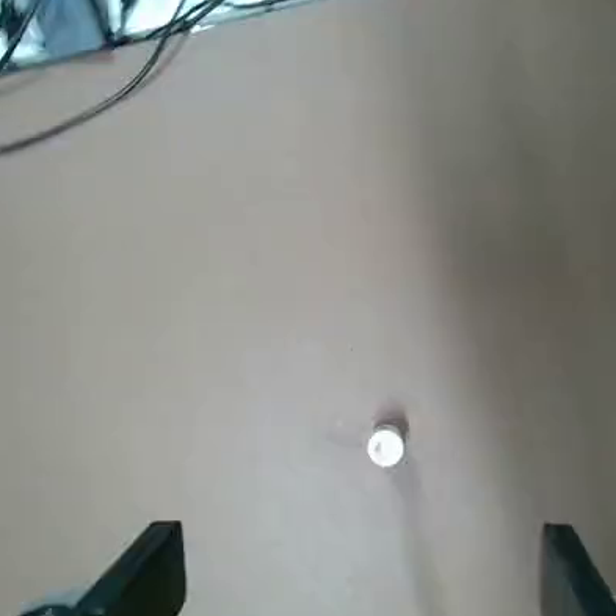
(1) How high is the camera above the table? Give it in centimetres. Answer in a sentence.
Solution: The camera is at 61.6 centimeters.
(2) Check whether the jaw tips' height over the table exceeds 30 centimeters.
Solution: yep
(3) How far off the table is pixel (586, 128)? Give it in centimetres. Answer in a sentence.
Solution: Its height is 0.0 centimeters.
